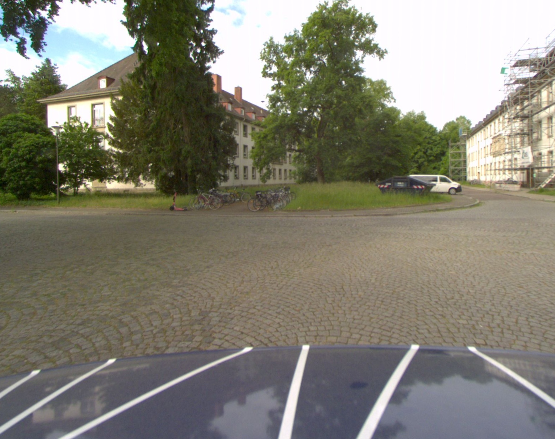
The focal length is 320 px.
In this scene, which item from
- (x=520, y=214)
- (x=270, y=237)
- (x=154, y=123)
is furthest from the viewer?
(x=154, y=123)

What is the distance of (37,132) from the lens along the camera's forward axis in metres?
25.9

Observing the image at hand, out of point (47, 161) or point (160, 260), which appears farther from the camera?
point (47, 161)

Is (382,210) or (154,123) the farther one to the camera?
(154,123)

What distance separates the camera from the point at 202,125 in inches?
940

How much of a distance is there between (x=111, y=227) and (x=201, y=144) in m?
11.7

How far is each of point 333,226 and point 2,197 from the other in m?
30.1

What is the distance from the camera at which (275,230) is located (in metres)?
10.9

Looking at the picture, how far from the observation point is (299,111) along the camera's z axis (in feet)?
110

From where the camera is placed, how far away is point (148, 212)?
774 inches

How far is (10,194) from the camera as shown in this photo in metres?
29.4

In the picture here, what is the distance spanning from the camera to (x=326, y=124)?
3766 cm

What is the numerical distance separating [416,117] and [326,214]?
52.1 m

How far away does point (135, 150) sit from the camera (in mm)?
26148

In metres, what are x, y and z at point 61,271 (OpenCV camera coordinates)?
(-4.29, 1.00, 7.08)

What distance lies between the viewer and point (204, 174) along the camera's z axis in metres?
29.5

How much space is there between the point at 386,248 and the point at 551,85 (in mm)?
36789

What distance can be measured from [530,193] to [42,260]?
34.2 meters

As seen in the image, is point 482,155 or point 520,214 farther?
point 482,155

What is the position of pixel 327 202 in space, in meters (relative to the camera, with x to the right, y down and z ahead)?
(2.76, -0.98, 17.41)

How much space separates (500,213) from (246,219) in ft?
37.5

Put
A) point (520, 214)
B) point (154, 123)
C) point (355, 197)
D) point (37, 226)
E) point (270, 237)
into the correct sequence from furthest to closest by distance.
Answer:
point (154, 123)
point (355, 197)
point (37, 226)
point (520, 214)
point (270, 237)

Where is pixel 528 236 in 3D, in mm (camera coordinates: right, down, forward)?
(6625, 446, 8051)
